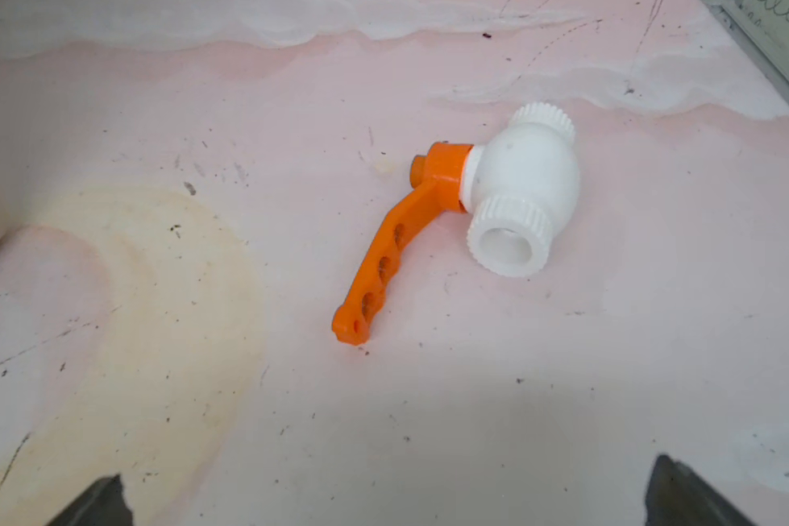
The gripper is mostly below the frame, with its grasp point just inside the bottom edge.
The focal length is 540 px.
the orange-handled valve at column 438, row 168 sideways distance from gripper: right by 2.0 cm
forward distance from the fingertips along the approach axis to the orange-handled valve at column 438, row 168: 14.1 cm
